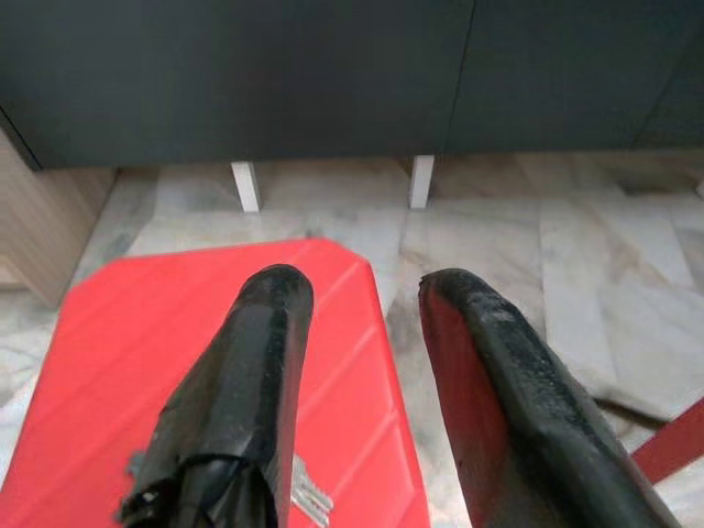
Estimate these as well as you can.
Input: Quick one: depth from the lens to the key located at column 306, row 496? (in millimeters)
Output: 271mm
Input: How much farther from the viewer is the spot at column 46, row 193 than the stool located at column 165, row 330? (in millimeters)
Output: 511mm
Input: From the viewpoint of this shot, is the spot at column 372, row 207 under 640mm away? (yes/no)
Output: no
